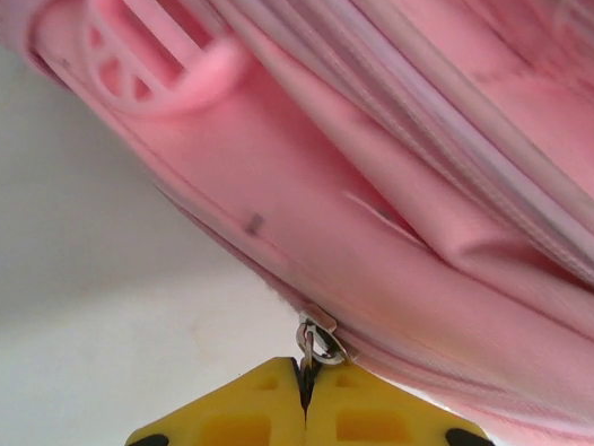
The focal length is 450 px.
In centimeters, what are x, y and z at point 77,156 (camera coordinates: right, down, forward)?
(-8.2, -2.5, 16.5)

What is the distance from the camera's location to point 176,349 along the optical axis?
0.167 metres

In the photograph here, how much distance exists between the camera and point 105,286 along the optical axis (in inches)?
6.44

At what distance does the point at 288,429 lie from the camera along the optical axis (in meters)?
0.065

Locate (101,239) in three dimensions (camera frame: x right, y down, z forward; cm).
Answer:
(-7.3, 0.6, 16.4)

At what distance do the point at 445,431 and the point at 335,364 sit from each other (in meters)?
0.028

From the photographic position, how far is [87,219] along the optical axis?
0.164 meters

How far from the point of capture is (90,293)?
16.2cm

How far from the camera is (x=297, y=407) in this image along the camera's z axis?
71mm

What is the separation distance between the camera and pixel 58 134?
0.538 feet

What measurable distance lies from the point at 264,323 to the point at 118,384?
5.8 centimetres

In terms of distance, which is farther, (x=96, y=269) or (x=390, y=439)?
(x=96, y=269)

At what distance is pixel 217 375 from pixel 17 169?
0.346ft

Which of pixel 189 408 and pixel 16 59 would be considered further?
pixel 16 59

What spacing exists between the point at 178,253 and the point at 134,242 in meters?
0.017

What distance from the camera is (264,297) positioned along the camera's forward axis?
17.5 centimetres

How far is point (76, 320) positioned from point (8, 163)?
62 millimetres

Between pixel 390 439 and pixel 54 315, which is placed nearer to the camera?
pixel 390 439

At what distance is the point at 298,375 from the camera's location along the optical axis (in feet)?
0.273

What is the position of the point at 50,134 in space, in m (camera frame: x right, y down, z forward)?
(-0.091, -0.033, 0.163)
